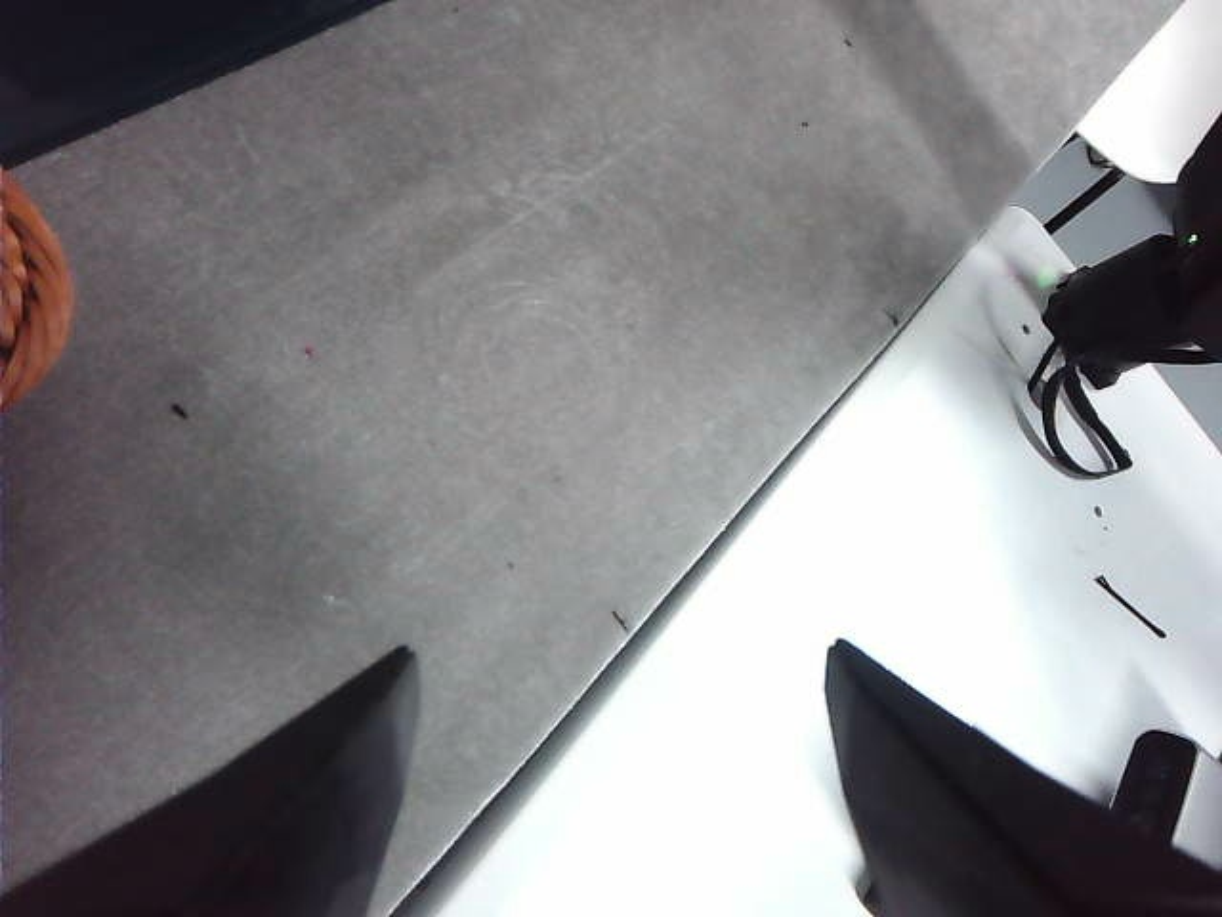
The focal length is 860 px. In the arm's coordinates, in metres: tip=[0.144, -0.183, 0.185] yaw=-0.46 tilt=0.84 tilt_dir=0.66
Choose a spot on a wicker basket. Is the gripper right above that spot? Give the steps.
Wicker basket: pixel (35, 285)
Spot straight below the gripper: (388, 741)
Error right in the picture: about -0.101 m
Error up in the picture: about 0.092 m
Picture right, in the arm's axes = (cos(yaw), sin(yaw)) = (cos(-0.46), sin(-0.46)) = (0.896, -0.444)
Picture up, in the arm's axes = (-sin(yaw), cos(yaw)) = (0.444, 0.896)
Move = error right * picture right + error up * picture up = -0.101 * (0.896, -0.444) + 0.092 * (0.444, 0.896) = (-0.050, 0.127) m
New position = tip + move = (0.144, -0.183) + (-0.050, 0.127) = (0.094, -0.056) m
Distance to move = sqrt((-0.050)^2 + 0.127^2) = 0.136 m
Lined up (within 0.02 m)? 0.136 >= 0.02, so no
